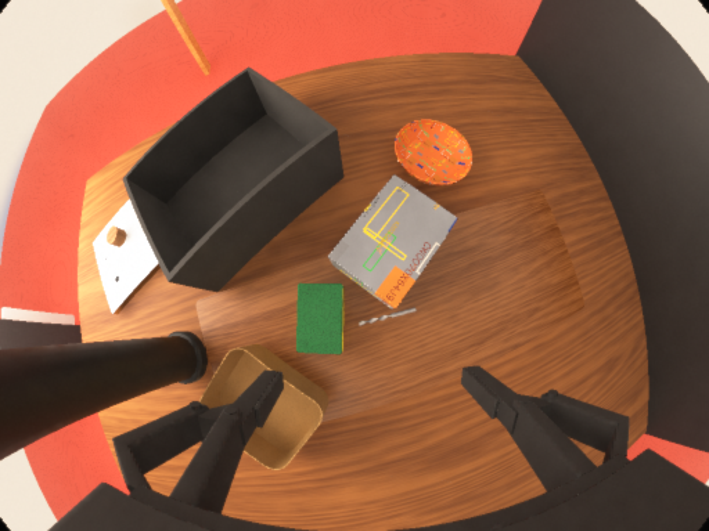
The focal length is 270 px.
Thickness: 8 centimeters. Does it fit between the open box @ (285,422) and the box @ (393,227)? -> Yep
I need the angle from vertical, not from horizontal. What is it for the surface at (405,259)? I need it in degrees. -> 90 degrees
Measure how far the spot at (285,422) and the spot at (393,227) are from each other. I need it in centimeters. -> 33 centimeters
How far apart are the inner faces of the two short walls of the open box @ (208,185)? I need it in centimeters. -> 27 centimeters
